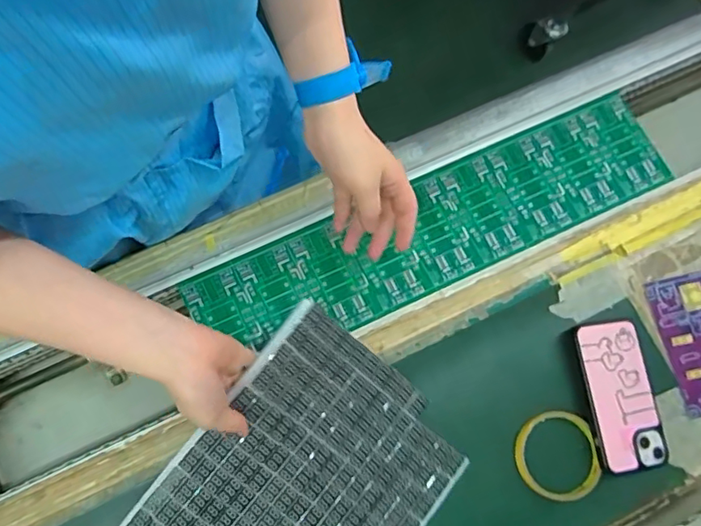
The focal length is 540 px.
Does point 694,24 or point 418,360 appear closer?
point 418,360

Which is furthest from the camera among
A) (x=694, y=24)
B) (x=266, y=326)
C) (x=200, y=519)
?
(x=694, y=24)

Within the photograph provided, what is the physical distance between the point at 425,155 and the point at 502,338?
0.22m

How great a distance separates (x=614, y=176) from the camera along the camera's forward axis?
65.1 cm

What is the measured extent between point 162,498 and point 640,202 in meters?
0.58

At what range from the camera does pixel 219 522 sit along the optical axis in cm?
46.4

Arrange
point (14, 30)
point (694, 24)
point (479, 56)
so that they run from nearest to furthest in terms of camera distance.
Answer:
1. point (14, 30)
2. point (694, 24)
3. point (479, 56)

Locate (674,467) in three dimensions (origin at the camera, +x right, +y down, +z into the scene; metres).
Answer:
(0.319, 0.204, 0.550)

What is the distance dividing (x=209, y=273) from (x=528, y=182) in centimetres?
37.1

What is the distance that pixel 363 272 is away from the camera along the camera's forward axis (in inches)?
22.90

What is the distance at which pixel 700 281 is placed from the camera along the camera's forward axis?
61.2 cm

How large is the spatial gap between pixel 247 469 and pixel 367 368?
5.74 inches

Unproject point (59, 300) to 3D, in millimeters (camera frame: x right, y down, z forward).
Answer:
(-203, 26, 359)

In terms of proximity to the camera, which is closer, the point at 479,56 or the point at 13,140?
the point at 13,140

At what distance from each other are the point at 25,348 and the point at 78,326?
8.07 inches

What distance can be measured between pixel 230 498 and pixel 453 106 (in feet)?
4.82

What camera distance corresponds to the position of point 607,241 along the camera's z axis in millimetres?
606

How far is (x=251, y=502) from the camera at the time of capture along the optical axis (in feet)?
1.55

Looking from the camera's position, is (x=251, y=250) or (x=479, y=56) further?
(x=479, y=56)

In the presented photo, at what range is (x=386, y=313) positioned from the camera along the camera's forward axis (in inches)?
22.54

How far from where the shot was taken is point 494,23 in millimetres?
1643

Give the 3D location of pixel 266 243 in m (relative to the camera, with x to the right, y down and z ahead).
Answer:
(-0.092, -0.020, 0.577)

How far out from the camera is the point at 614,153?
0.66m
